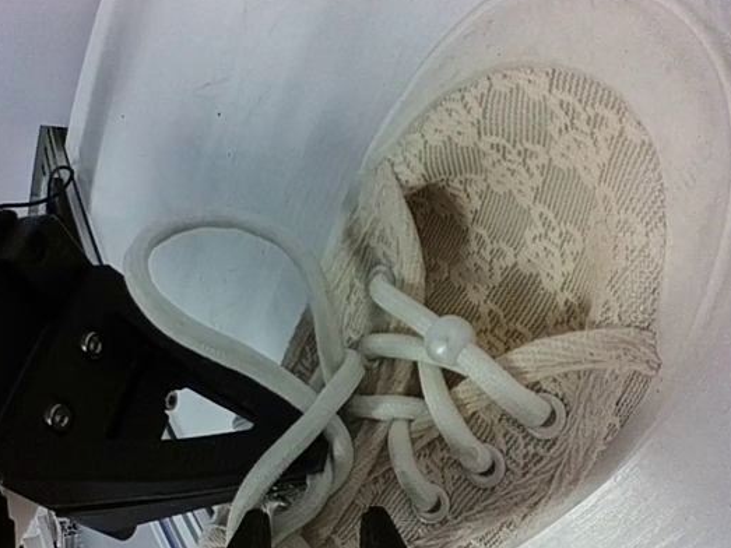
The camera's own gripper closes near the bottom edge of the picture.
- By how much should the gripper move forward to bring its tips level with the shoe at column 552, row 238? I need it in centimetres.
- 2.1 centimetres
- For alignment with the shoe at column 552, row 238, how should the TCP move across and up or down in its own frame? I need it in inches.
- Right: 1.7 inches, up: 2.2 inches
